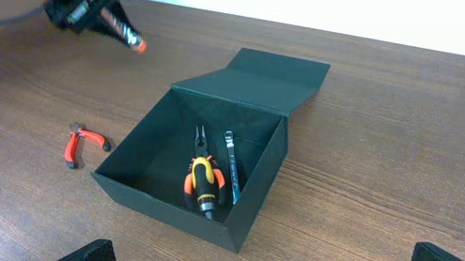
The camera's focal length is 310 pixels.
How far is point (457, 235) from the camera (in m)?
0.386
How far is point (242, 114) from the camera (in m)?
0.466
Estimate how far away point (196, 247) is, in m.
0.400
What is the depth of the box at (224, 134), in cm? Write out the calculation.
Actual size ≈ 21.2 cm
Edges: (158, 102), (282, 162)
Apparent size = √((282 - 158)² + (162 - 102)²) = 138 px
Depth = focal length · actual size / apparent size = 310 · 21.2 / 138 = 47.6 cm
